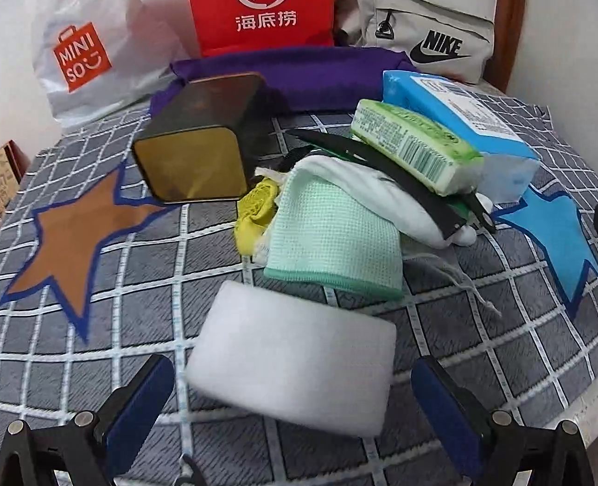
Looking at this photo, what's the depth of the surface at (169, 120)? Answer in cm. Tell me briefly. Roughly 17.1 cm from the viewpoint.
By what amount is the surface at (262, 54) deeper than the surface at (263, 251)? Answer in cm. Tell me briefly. Approximately 24.5 cm.
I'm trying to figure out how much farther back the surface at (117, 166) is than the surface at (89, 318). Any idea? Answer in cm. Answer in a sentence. I'd say 10.8 cm.
